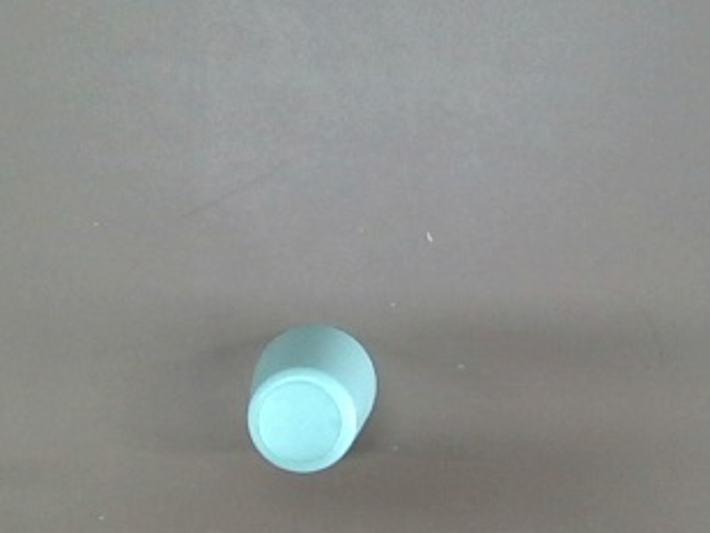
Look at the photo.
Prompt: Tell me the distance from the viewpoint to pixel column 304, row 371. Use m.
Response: 0.456

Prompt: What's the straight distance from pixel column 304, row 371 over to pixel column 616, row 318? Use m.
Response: 0.198

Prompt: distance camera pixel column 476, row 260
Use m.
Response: 0.528

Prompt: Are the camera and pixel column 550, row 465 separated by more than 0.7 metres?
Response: nope

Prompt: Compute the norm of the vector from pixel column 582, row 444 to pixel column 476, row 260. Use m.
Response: 0.131

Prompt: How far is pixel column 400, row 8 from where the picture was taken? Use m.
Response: 0.516

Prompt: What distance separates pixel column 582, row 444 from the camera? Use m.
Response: 0.537

